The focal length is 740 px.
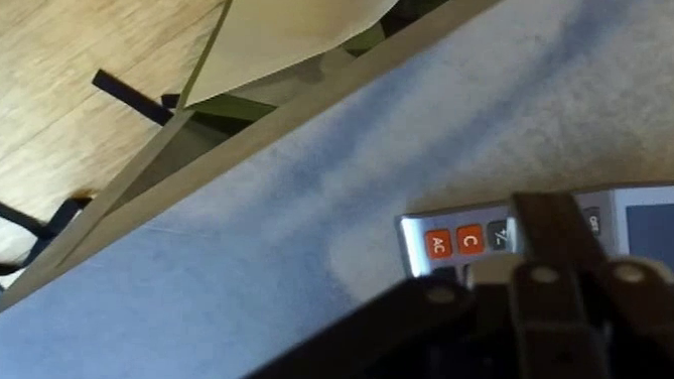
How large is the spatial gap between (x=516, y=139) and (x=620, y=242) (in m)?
0.065

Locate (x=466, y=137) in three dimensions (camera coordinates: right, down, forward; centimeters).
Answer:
(5.7, -2.3, 31.8)

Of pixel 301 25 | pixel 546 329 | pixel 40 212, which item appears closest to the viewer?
pixel 546 329

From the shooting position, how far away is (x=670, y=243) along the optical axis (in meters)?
0.311

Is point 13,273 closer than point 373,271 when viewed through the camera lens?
No

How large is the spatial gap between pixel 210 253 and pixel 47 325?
89 millimetres

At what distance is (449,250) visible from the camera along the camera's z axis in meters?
0.325

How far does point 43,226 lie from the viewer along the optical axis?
123.4 centimetres

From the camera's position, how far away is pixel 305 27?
0.647 meters

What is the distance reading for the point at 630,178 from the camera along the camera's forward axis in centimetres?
32.0

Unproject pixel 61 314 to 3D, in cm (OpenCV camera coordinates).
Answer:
(-12.9, 5.9, 36.8)

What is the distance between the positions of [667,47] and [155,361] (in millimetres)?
279

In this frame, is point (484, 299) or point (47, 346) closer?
point (484, 299)

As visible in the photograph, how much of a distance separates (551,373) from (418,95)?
0.748ft

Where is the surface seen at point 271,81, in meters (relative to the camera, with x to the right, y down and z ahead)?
(-0.049, -0.083, 0.571)

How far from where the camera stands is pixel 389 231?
33.8cm

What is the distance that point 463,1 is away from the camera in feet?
1.138

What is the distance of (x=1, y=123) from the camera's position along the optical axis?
1.181 meters

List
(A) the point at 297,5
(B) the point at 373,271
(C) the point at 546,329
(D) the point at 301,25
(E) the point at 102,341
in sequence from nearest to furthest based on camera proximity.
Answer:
(C) the point at 546,329, (B) the point at 373,271, (E) the point at 102,341, (D) the point at 301,25, (A) the point at 297,5

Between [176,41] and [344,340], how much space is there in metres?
1.048

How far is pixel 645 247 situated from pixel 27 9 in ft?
3.339

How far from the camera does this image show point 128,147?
1.180 m
